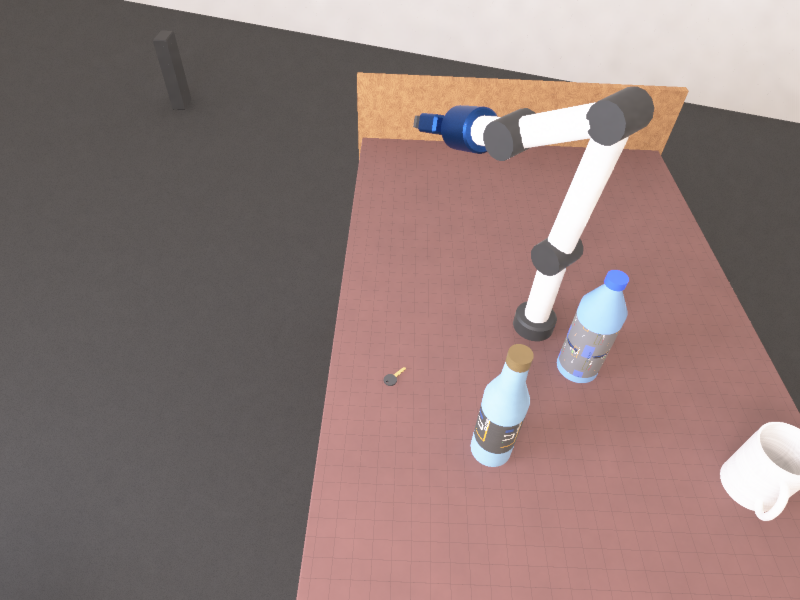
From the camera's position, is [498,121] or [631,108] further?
[498,121]

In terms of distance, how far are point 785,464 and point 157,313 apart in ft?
5.559

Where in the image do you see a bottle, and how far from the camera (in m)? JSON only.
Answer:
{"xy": [594, 329], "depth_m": 0.804}

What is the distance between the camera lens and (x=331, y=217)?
7.072 feet

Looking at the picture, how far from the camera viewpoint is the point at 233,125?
8.540ft

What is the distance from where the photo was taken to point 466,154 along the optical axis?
4.445 feet

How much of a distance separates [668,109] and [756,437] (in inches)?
35.06

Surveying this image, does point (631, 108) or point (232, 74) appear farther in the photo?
point (232, 74)

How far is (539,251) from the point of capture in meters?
0.832

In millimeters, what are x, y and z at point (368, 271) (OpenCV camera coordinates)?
(-61, -55, 1061)

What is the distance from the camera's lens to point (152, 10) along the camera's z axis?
3538mm

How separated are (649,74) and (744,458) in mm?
2695

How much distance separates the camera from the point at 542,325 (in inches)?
36.79

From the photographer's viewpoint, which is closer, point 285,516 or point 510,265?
point 510,265

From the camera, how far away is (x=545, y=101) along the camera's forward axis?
130.8 cm

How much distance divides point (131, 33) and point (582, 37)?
2.620 m

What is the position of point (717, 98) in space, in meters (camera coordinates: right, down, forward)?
(1.658, -1.052, 2.847)

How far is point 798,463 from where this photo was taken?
0.744 m
